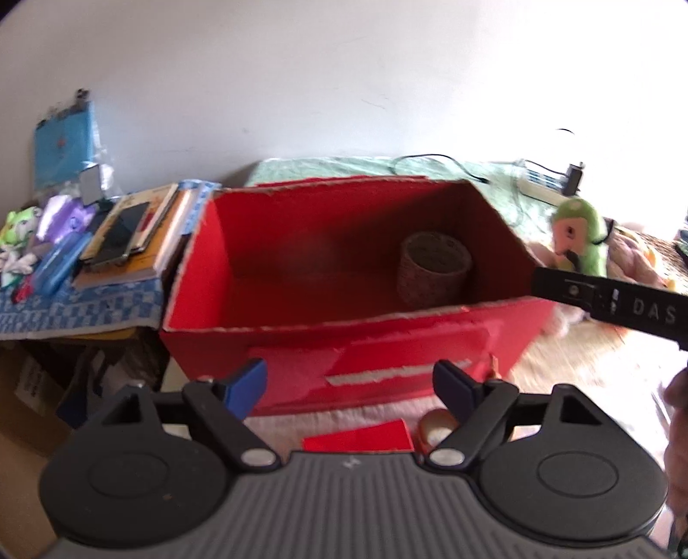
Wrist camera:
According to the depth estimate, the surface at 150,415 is 2.8 inches from the camera.
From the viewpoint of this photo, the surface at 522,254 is 10.3 inches away.
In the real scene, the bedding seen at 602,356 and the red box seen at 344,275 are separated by 14.6 inches, point to point.
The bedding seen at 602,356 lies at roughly 12.2 inches from the camera.
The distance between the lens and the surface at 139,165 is 26.6 inches.
